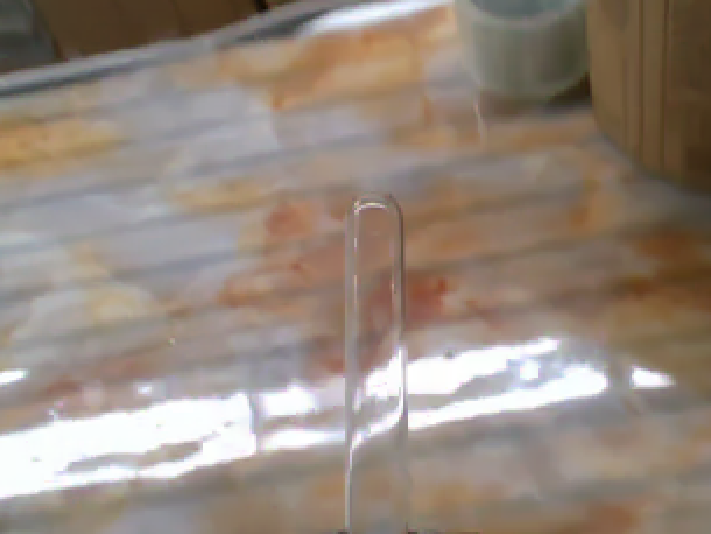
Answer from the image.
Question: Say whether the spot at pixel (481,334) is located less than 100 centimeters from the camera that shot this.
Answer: yes

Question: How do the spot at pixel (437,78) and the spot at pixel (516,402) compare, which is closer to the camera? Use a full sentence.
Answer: The nearer to the camera, of the spot at pixel (437,78) and the spot at pixel (516,402), is the spot at pixel (516,402).

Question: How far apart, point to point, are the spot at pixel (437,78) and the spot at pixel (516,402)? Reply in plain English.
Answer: Straight-line distance, the spot at pixel (437,78) to the spot at pixel (516,402): 26.6 centimeters.

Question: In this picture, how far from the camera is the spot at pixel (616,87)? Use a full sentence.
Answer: The depth at the spot at pixel (616,87) is 62.1 centimeters.

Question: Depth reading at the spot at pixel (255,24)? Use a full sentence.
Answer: The image puts the spot at pixel (255,24) at a depth of 81.1 centimeters.

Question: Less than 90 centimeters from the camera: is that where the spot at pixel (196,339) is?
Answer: yes

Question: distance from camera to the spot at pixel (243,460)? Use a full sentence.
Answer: As far as I can tell, the spot at pixel (243,460) is 58.4 centimeters from the camera.

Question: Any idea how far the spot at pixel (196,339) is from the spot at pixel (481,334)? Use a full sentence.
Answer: The Euclidean distance from the spot at pixel (196,339) to the spot at pixel (481,334) measures 17.2 centimeters.

